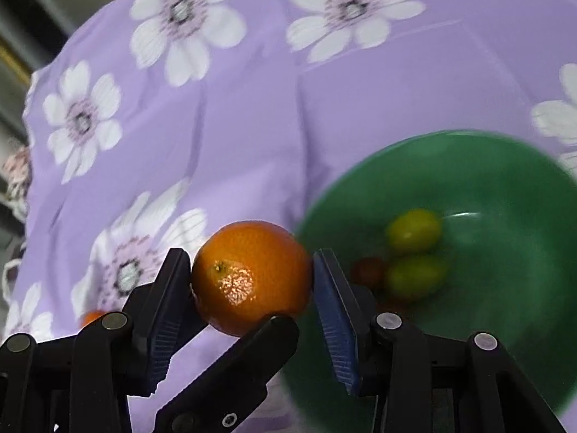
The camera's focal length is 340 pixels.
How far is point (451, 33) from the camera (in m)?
0.364
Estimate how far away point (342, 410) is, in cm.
14.8
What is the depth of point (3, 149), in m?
1.060
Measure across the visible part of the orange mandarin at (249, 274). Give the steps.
Real size ≈ 4.2 cm
Opposite edges: (194, 294), (309, 254)
Apparent size = √((309 - 194)² + (294 - 254)²) = 122 px
